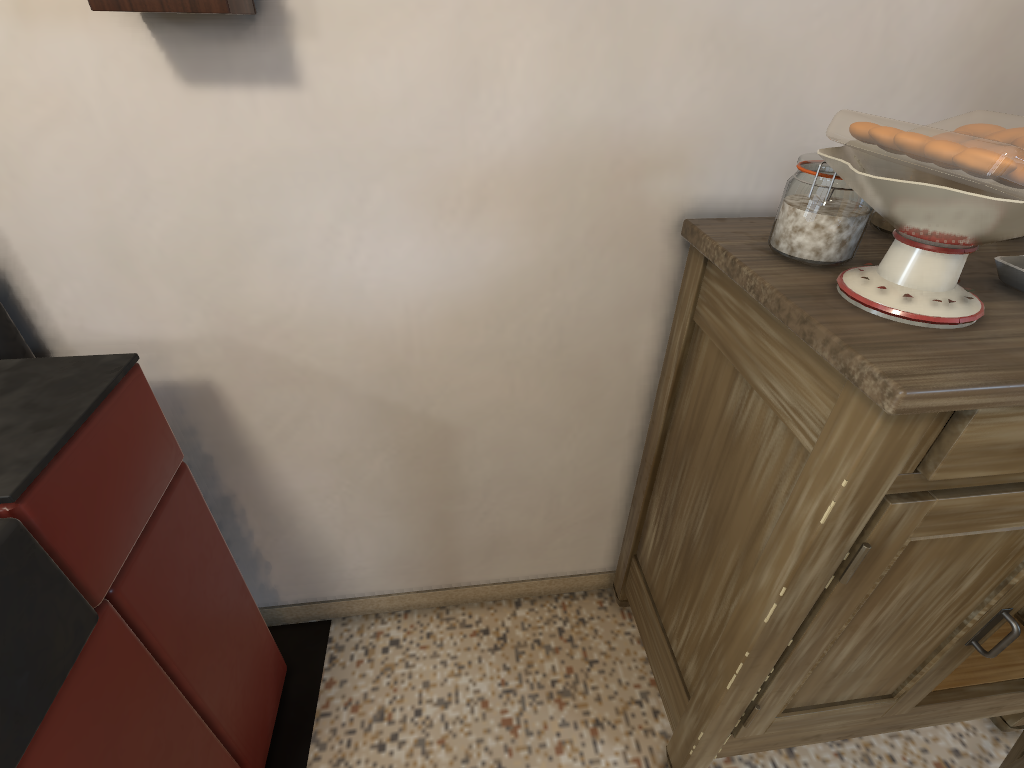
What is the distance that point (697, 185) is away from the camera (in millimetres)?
772

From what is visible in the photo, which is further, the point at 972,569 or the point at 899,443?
the point at 972,569

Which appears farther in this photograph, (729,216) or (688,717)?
(688,717)

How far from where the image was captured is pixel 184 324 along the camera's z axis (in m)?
0.797

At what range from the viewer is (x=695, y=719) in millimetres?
895

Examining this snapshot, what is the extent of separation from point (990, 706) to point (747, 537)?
78.3cm

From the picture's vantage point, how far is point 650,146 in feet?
2.395

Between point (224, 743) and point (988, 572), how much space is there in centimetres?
121.0

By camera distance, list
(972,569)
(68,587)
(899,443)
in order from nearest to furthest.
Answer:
(899,443) → (68,587) → (972,569)

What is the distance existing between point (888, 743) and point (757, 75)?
4.413 feet

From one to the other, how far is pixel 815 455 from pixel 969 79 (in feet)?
2.101

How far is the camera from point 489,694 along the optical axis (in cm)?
115.3

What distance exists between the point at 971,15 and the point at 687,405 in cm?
65.3

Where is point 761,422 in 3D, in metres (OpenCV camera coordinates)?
(0.332, 0.051, 0.672)

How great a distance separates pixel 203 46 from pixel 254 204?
0.605ft

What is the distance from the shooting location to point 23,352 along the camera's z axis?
0.745m

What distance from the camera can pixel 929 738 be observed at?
1096 millimetres

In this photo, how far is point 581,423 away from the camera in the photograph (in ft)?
3.360

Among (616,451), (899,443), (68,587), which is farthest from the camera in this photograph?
(616,451)

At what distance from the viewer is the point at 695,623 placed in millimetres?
904

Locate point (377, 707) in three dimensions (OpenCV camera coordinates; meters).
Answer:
(-0.300, 0.721, 1.127)

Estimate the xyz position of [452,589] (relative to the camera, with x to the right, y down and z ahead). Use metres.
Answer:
(-0.152, 0.524, 1.288)
